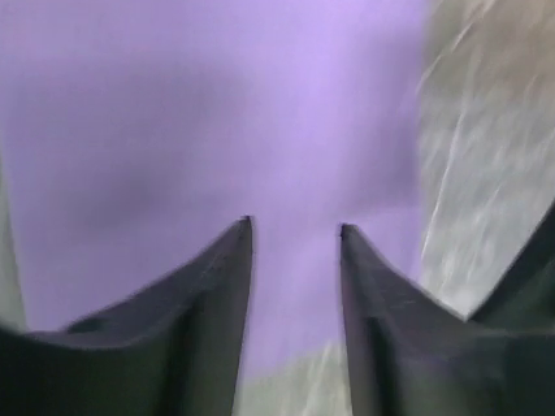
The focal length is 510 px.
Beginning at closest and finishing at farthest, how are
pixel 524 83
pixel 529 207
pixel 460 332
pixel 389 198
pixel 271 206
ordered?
pixel 460 332 → pixel 271 206 → pixel 389 198 → pixel 524 83 → pixel 529 207

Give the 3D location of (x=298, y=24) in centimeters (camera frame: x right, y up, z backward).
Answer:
(1.2, 10.3, -27.8)

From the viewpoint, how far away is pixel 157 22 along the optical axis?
23.3cm

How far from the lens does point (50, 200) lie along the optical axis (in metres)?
0.22

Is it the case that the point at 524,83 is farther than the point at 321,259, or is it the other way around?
the point at 524,83

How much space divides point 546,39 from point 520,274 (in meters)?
0.37

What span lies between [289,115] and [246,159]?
0.121 feet

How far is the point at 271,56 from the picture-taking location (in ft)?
0.89

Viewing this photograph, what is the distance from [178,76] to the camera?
24.4 centimetres

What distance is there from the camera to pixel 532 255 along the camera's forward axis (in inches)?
6.62

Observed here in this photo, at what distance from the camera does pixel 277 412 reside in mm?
327

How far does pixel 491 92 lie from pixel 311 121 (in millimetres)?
197

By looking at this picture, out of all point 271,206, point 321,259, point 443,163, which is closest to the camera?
point 271,206

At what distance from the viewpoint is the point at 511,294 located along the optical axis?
6.63 inches

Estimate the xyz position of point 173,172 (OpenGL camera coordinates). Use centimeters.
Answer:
(-5.0, 1.8, -25.2)

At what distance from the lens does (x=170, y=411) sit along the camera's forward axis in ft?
0.25

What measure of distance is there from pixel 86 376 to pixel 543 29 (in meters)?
0.50

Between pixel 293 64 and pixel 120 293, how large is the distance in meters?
0.15

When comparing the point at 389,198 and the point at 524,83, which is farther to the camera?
the point at 524,83

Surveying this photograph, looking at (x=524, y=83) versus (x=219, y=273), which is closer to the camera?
(x=219, y=273)

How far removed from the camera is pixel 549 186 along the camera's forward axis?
496 millimetres

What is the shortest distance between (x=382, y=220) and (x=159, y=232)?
0.535ft

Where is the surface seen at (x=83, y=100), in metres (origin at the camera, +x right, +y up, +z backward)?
(-0.083, 0.046, -0.221)
